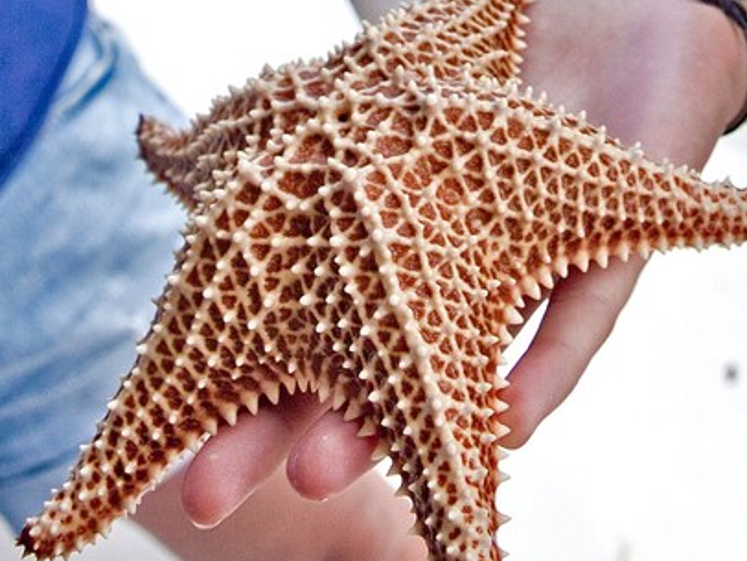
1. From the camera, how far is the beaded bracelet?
Approx. 59.2 centimeters
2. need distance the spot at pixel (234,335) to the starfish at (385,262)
Approx. 4.3 centimeters
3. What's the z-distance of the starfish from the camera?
Approx. 49.7 centimeters
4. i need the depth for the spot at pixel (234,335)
Approx. 50.1 centimeters
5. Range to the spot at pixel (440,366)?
Approx. 48.2 centimeters
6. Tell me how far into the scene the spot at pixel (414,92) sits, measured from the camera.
Approx. 53.1 centimeters
